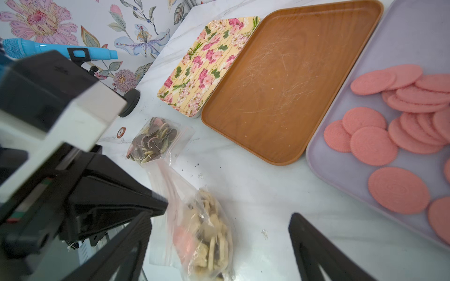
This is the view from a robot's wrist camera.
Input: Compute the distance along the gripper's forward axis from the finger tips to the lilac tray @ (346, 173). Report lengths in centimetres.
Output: Around 9 centimetres forward.
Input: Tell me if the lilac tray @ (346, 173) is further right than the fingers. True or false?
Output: true
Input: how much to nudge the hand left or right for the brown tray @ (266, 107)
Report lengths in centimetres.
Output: Should be 8 centimetres to the right.
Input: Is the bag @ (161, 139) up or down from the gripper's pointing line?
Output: To aim directly at the bag @ (161, 139), the end effector must shift, in its own frame, down.
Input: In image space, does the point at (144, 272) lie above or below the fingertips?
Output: In the shot, the point at (144, 272) is below the fingertips.
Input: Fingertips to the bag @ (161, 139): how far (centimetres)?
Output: My estimate: 30 centimetres.
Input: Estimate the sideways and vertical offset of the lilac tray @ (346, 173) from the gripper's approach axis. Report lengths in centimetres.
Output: It's 15 centimetres to the right and 4 centimetres down in the gripper's frame.
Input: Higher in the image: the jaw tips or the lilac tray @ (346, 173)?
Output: The lilac tray @ (346, 173) is higher in the image.
